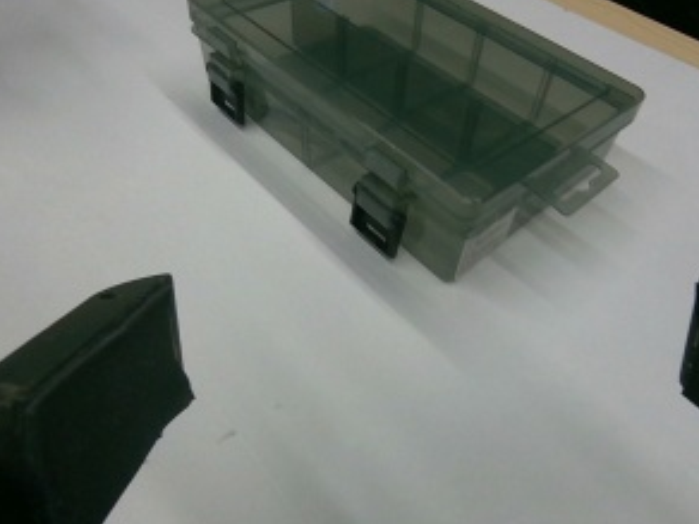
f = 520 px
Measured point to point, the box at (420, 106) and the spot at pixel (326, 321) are 12.9 centimetres apart.
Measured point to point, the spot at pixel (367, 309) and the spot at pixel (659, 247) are 14.5 centimetres apart.
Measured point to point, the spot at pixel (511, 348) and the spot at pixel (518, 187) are 6.3 centimetres apart.
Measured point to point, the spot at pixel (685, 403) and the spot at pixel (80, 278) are 24.3 centimetres apart.
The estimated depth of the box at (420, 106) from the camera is 26.8 centimetres.
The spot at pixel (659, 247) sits 23.7 centimetres from the camera.
